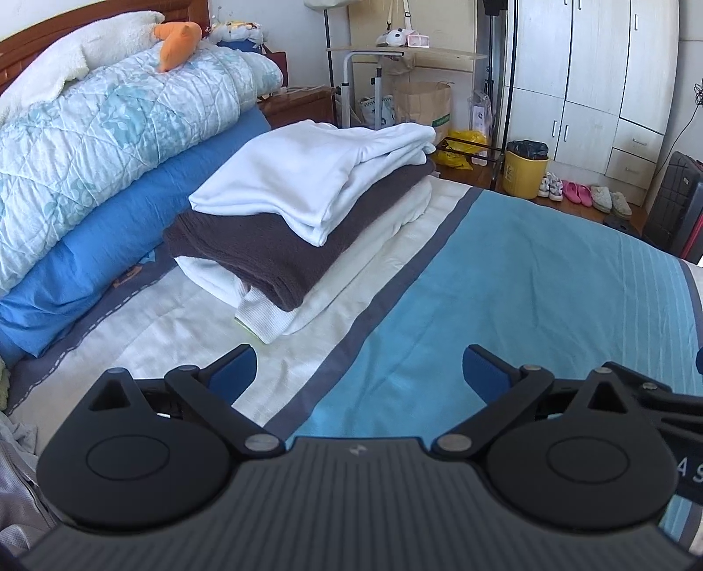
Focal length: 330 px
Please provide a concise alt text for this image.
A robotic gripper is positioned over a bed holding a stack of folded fabric items in a bedroom.
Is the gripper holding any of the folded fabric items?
No, it is not.
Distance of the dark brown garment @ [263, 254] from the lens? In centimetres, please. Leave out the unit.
32.4
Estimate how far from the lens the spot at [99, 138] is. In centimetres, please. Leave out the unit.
34.8
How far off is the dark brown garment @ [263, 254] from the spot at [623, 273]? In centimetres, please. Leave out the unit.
56.1
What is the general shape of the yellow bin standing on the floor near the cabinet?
Roughly cylindrical
